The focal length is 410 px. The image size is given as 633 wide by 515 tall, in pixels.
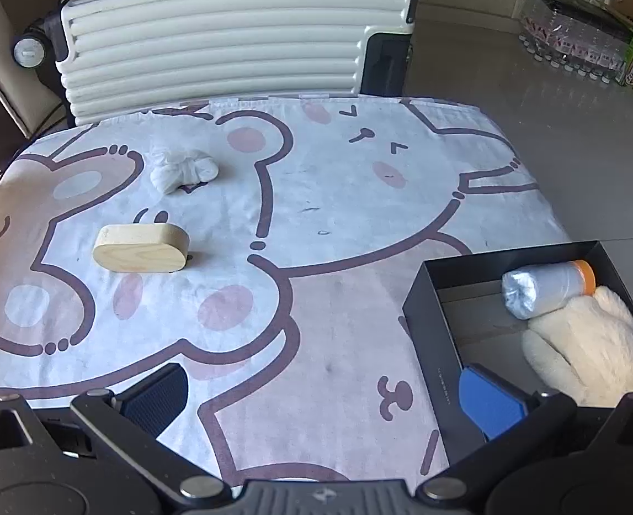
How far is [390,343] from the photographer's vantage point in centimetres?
33.2

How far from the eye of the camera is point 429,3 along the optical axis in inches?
46.56

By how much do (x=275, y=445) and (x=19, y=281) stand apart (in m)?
0.31

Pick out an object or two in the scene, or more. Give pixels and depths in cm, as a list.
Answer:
- oval wooden block (140, 248): 33.9 cm
- crumpled white cloth (184, 169): 41.3 cm
- fluffy white mitten (595, 353): 26.6 cm
- black box (420, 310): 31.0 cm
- white ribbed suitcase (237, 33): 45.4 cm

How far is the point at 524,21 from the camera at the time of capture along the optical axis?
117.5cm

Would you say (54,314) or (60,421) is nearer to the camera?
(60,421)

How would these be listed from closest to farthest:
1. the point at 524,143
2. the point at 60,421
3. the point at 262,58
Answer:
the point at 60,421, the point at 262,58, the point at 524,143

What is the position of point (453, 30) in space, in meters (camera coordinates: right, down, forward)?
(0.463, -0.781, 1.205)

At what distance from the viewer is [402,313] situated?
35.0 centimetres

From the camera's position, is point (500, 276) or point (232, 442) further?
point (500, 276)

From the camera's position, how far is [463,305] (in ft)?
1.16

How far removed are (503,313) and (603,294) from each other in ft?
0.32

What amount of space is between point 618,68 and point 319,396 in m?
1.59

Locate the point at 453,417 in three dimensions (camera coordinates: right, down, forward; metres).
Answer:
(0.096, 0.112, 0.264)

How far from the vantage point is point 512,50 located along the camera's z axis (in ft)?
3.86

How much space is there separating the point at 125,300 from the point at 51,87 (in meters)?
0.39

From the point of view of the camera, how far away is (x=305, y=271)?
0.37 metres

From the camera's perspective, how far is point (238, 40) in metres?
0.46
